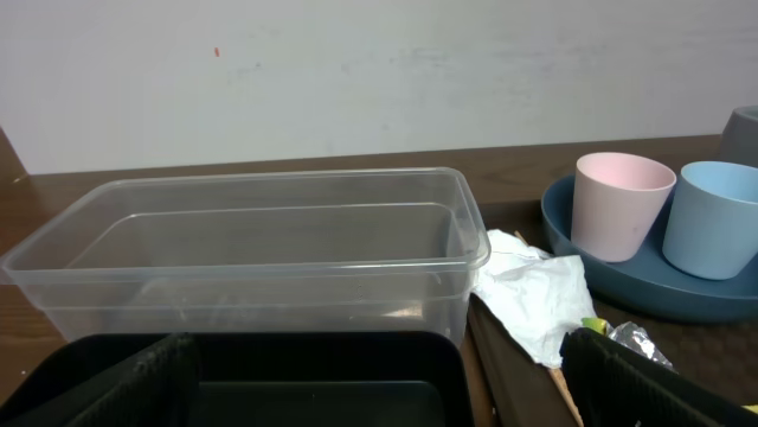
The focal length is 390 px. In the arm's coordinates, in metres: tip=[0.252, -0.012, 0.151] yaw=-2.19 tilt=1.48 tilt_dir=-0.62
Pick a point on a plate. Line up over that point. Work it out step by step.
Plate: at (643, 282)
Where the gripper would land: below the image
Gap right in the image ≈ 0.189 m
Gap up in the image ≈ 0.148 m
Image right, in the arm's axes = (cos(yaw), sin(yaw)) = (cos(-2.19), sin(-2.19)) = (-0.580, -0.814)
Image up, in the arm's axes = (-sin(yaw), cos(yaw)) = (0.814, -0.580)
Move = gap right × image right + gap up × image up = 0.189 × (-0.580, -0.814) + 0.148 × (0.814, -0.580) = (0.011, -0.240) m
New position = tip + move = (0.252, -0.012) + (0.011, -0.240) = (0.263, -0.252) m
Length of the move = √(0.011² + (-0.240)²) = 0.240 m
Lined up before moving (within 0.02 m)? 0.240 ≥ 0.02, so no
